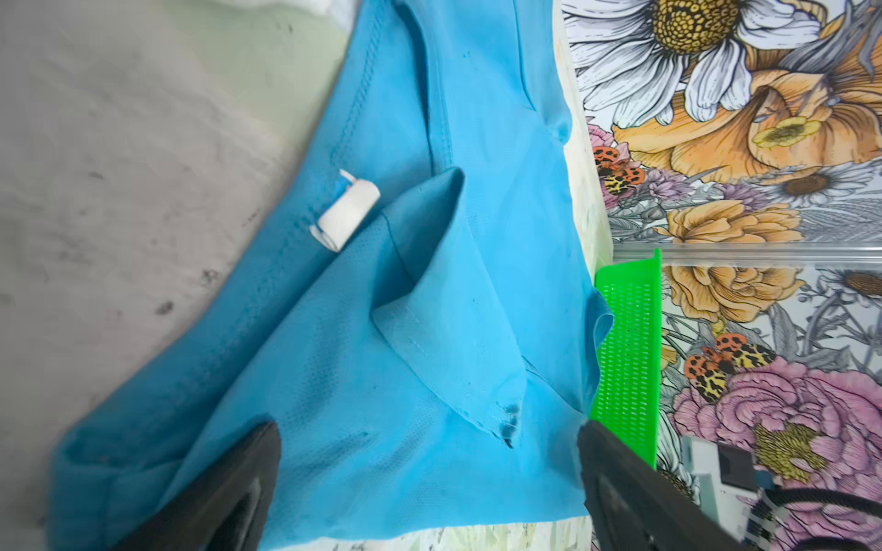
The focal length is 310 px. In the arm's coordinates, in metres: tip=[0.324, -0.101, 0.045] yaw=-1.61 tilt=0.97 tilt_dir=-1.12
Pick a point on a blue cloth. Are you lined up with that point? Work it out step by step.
Blue cloth: pixel (411, 351)
Going straight down, the gripper lands at: (358, 406)
Gap right in the picture ≈ 0.026 m
Gap up in the picture ≈ 0.013 m
Picture right, in the arm's axes = (cos(yaw), sin(yaw)) = (cos(-1.61), sin(-1.61)) = (-0.039, -0.999)
Picture up, in the arm's axes = (-sin(yaw), cos(yaw)) = (0.999, -0.039)
Move = gap right × picture right + gap up × picture up = 0.026 × (-0.039, -0.999) + 0.013 × (0.999, -0.039) = (0.012, -0.026) m
New position = tip + move = (0.324, -0.101) + (0.012, -0.026) = (0.336, -0.127) m
Length of the move = √(0.012² + (-0.026)²) = 0.029 m
Lined up (within 0.02 m)? 0.029 ≥ 0.02, so no
